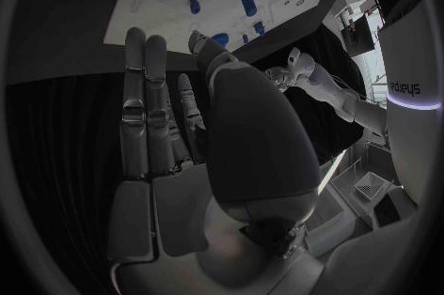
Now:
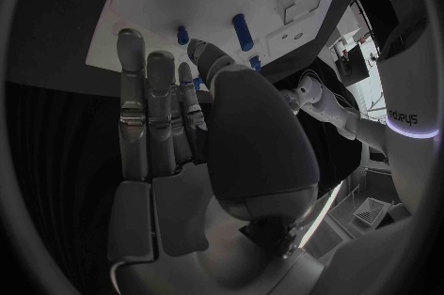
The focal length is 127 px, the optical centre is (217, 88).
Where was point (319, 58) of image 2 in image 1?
[324, 25]
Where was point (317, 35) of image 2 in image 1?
[319, 1]
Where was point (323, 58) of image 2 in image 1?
[328, 26]
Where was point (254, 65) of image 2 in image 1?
[258, 30]
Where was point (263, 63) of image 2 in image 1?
[267, 28]
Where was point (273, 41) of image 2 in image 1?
[275, 7]
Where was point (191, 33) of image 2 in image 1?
[202, 3]
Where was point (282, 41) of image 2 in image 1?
[285, 7]
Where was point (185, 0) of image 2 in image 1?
out of view
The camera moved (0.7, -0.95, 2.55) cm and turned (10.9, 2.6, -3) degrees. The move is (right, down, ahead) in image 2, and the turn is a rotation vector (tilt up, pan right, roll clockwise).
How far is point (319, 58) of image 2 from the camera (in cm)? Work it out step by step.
Same point in image 1: (324, 25)
Lens distortion: too large to triangulate
Depth ≈ 118.8 cm
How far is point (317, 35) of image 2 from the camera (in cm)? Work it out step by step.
Same point in image 1: (319, 1)
Lens distortion: too large to triangulate
Depth ≈ 30.1 cm
